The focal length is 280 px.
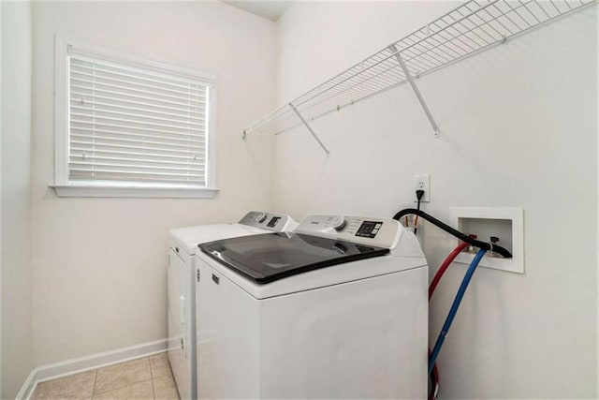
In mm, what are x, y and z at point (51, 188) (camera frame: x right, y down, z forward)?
(-1577, -71, 1760)

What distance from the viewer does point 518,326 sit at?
0.97m

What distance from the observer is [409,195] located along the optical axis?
1.33m

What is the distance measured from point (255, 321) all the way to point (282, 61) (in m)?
2.34

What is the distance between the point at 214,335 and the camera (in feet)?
3.30

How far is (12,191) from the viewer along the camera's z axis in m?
1.41

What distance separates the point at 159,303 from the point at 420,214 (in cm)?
196

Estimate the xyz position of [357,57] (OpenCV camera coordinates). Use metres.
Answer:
(0.34, -0.84, 1.64)

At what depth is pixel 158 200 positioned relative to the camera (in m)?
2.09

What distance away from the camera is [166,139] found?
7.04 feet

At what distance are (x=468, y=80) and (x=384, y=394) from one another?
48.1 inches

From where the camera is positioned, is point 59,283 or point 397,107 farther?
point 59,283

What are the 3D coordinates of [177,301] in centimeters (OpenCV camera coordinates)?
(-68, 57, 155)

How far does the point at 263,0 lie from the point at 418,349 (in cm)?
267

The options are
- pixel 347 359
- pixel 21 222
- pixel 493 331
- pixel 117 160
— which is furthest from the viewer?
pixel 117 160

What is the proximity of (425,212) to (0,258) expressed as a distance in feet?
6.32

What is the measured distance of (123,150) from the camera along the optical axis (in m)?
1.99

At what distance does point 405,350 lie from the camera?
3.34 ft

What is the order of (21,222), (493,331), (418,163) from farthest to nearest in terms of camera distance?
(21,222), (418,163), (493,331)

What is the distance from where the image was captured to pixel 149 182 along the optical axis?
2092 mm

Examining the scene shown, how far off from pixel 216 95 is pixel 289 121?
644 mm

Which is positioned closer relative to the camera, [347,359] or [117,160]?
[347,359]

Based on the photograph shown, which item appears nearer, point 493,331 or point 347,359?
point 347,359
